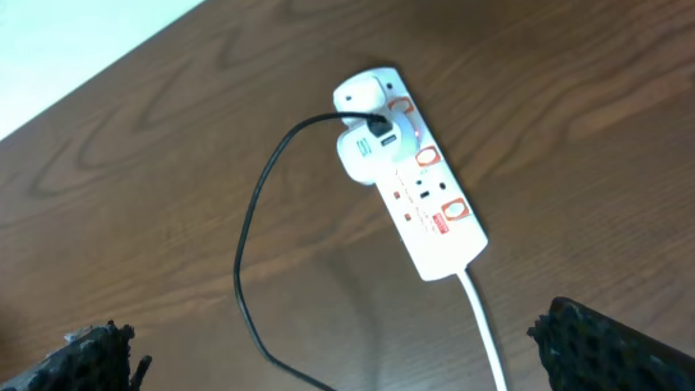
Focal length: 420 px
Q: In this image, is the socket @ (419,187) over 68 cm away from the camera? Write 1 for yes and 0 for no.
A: 0
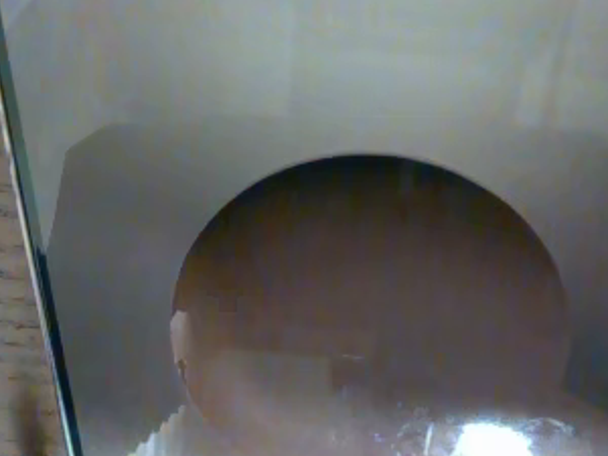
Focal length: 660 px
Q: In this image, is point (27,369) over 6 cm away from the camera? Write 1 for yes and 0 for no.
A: 1
